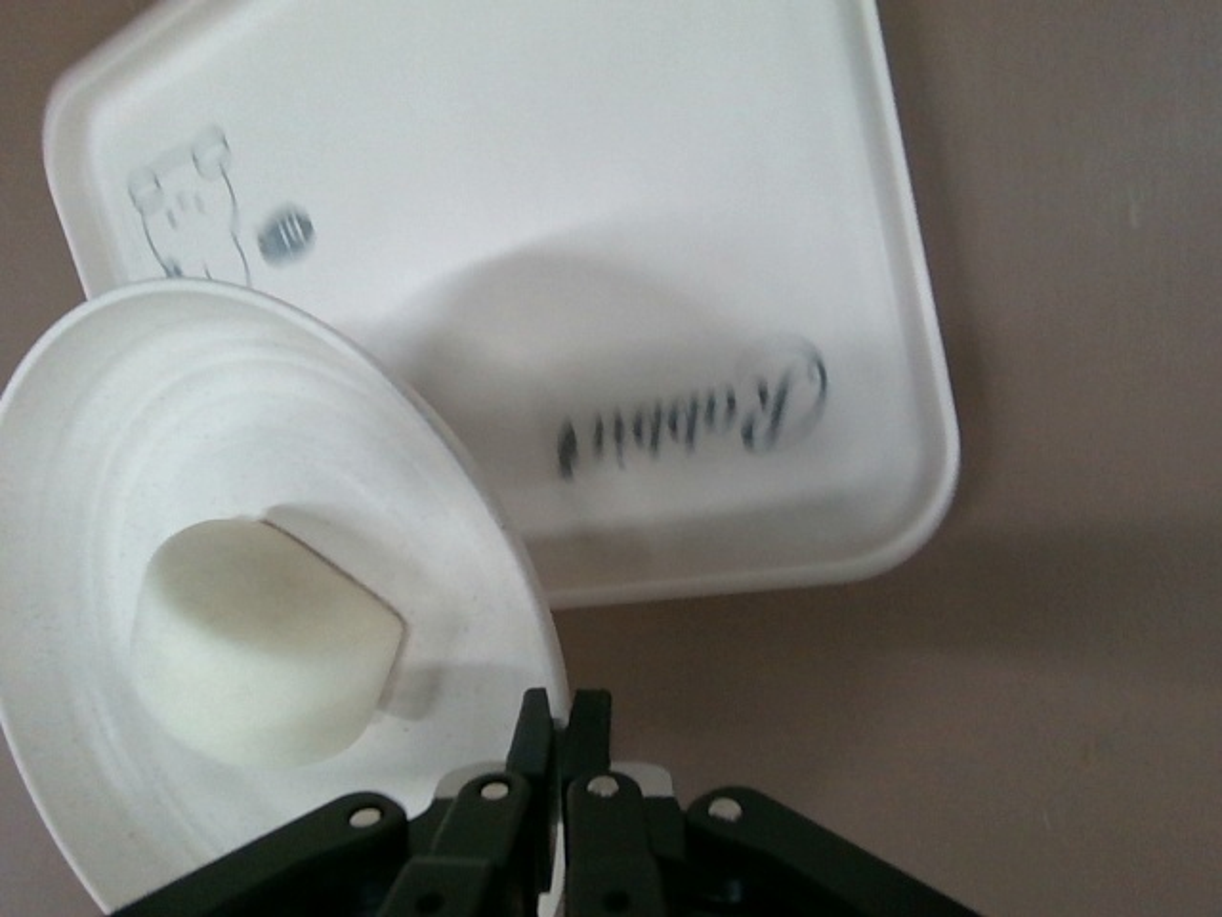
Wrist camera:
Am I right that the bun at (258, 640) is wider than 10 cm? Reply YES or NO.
NO
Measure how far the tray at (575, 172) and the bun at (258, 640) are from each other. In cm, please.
14.7 cm
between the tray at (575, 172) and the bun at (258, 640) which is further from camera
the tray
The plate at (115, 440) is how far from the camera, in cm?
21.2 cm
